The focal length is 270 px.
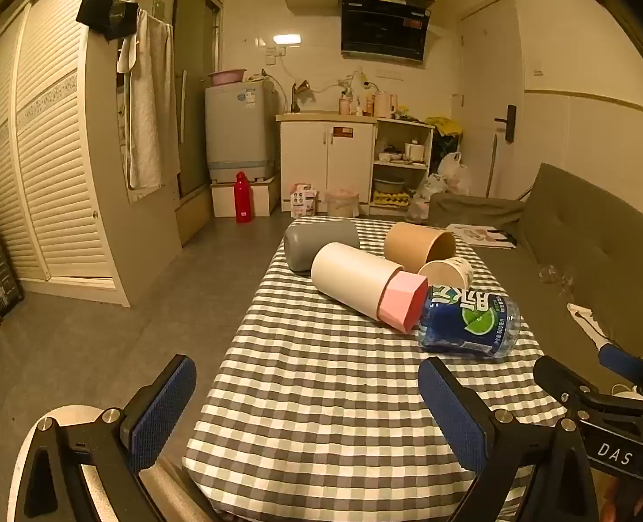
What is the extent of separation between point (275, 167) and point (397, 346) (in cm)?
200.8

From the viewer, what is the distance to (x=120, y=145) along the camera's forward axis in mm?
872

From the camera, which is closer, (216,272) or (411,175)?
(216,272)

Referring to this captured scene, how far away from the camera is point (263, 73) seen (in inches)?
75.53

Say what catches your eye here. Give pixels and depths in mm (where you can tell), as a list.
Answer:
- cut blue plastic bottle cup [466,321]: 237 mm
- grey cup [316,244]
- pink band [403,303]
- floor [117,310]: 1003 mm
- brown paper cup [418,246]: 358 mm
- checked table [316,399]: 215 mm

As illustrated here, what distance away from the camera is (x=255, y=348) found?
0.873 feet

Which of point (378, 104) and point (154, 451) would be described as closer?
point (154, 451)

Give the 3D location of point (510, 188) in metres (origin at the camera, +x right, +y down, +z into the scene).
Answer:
(1.173, -0.471, 1.342)

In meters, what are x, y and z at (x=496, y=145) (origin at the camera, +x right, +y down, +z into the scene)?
(0.994, -0.672, 1.204)

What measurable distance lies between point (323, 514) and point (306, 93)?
8.253 ft

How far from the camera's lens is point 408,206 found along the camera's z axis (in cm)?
210.8

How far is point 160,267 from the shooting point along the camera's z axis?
1311mm

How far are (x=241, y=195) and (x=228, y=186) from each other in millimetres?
162

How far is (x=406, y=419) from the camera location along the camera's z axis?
0.642 ft

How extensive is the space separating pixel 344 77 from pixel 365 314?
2.340 m

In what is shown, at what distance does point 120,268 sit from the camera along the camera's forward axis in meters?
0.959

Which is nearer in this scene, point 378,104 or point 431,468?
point 431,468

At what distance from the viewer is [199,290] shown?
1.191 meters
